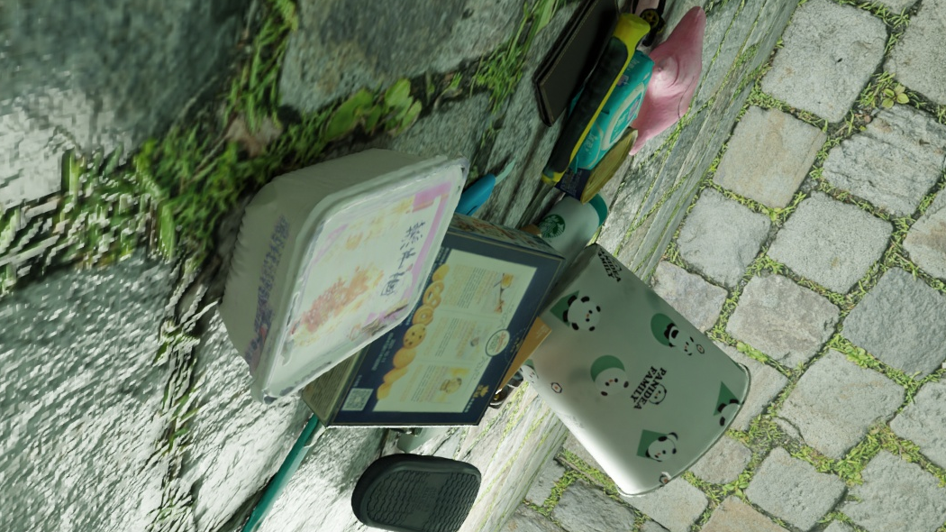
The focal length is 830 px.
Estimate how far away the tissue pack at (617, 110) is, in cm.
92.6
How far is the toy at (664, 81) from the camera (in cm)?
110.2
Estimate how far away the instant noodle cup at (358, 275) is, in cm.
50.2
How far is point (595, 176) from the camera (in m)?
0.984
